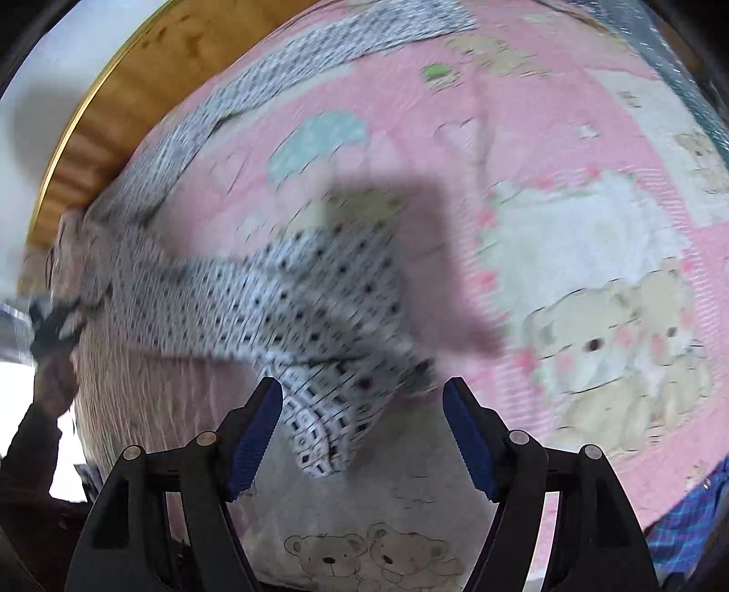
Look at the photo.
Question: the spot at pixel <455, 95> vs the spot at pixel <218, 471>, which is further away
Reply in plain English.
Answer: Farther: the spot at pixel <455, 95>

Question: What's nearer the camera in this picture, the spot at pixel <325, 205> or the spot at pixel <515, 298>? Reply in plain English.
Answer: The spot at pixel <515, 298> is nearer.

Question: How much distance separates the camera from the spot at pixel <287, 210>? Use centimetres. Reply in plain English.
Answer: Around 22.4 cm.

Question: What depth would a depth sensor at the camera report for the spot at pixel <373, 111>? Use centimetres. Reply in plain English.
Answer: Looks like 21.2 cm.

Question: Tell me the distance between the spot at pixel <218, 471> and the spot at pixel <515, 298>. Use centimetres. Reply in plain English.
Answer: roughly 16.8 cm

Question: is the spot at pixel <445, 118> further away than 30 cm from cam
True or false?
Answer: false

